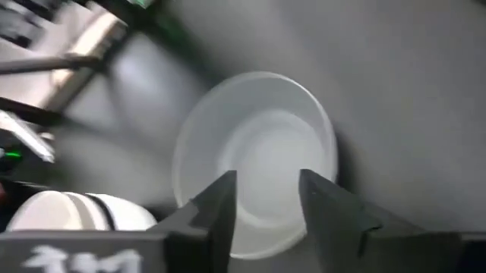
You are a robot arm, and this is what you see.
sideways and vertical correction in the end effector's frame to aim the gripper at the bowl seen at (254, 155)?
Move the gripper 0.1cm to the right and 6.2cm down.
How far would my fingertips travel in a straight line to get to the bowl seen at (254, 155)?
I estimate 17.0cm.
